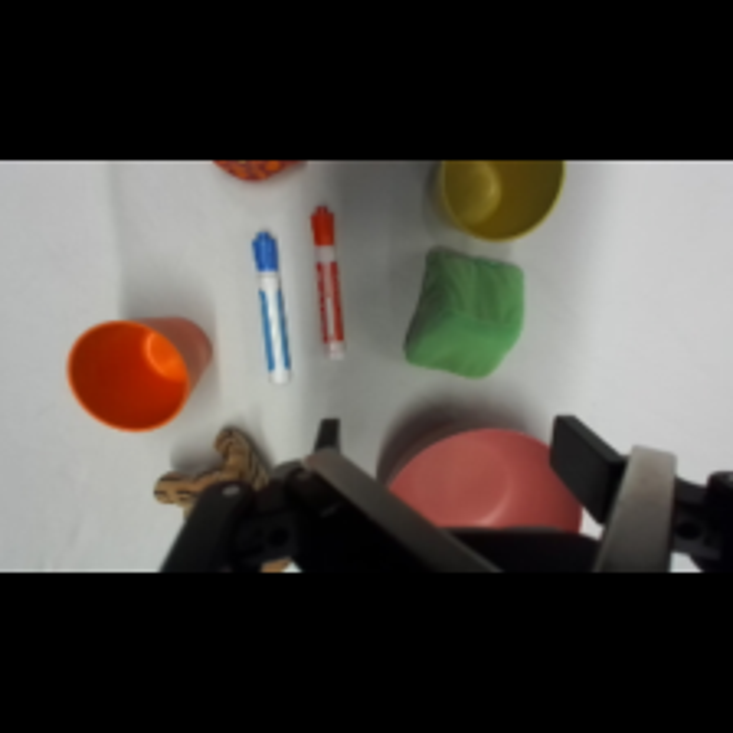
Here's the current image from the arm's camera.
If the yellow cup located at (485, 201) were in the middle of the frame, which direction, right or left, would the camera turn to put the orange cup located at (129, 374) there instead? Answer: left
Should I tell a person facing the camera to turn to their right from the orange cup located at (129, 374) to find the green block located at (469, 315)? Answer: no
